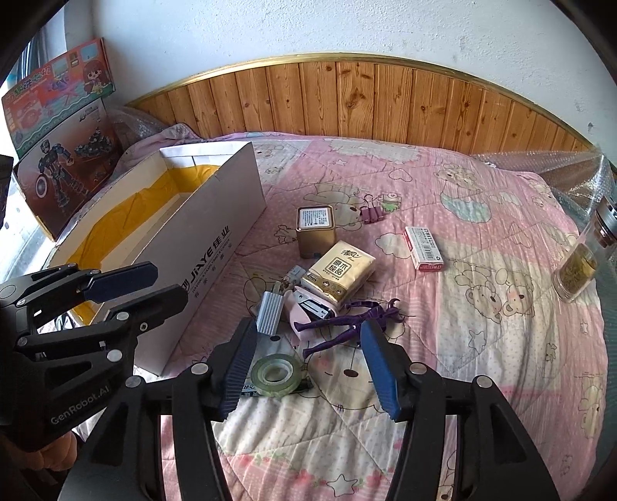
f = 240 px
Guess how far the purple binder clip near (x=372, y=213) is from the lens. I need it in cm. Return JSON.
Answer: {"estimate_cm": 34.4}
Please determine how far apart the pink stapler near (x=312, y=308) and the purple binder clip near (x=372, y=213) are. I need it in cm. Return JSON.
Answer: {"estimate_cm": 18.2}
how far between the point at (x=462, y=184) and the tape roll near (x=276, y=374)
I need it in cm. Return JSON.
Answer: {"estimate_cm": 48.3}
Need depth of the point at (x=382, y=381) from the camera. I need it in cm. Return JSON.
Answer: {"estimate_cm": 8.1}
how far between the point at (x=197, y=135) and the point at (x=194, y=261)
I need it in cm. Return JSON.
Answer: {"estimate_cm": 63.2}
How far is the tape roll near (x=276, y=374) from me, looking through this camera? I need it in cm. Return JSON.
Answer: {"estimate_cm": 21.5}
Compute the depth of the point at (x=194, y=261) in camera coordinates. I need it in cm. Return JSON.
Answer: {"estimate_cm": 24.5}
